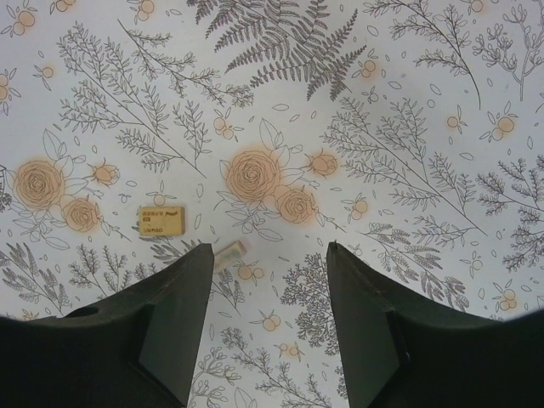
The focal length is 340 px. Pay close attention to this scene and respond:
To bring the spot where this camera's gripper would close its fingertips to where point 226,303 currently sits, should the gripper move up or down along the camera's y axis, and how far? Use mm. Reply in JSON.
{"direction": "down", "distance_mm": 58}

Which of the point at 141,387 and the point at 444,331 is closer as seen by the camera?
the point at 444,331

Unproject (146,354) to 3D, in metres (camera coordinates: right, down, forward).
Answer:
(-0.028, 0.033, 0.073)

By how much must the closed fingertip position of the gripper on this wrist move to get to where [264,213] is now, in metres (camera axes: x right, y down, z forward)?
(-0.005, -0.014, 0.117)

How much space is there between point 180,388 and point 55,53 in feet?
0.90

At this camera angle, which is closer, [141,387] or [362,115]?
[141,387]

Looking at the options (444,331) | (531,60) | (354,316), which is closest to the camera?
(444,331)

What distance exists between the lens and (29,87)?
0.852ft

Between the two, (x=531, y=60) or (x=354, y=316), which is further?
(x=531, y=60)

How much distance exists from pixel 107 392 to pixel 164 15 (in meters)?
0.27

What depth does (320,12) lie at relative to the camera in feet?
0.84

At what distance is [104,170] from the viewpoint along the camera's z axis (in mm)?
264

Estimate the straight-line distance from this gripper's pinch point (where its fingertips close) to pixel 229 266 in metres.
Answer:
0.12

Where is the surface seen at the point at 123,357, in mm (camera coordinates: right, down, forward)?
(-28, 28, 63)

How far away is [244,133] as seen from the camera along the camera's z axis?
262mm

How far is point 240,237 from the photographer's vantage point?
26.8cm

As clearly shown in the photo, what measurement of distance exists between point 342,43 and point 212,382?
29.2cm

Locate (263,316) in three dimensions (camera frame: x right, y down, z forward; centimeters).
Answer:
(-0.7, 8.9, 27.2)

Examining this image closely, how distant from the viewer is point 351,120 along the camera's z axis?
10.26 inches

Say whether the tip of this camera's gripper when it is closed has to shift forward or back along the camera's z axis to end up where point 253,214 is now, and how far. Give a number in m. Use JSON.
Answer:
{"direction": "forward", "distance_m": 0.117}

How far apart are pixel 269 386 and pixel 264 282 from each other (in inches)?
3.49

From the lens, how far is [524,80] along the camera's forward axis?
25.8 centimetres

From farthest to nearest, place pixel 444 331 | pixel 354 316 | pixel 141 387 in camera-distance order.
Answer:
pixel 354 316
pixel 141 387
pixel 444 331

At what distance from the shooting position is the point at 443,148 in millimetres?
262

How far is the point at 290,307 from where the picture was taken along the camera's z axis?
0.27 metres

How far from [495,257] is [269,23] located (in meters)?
0.26

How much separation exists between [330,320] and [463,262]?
11.8 centimetres
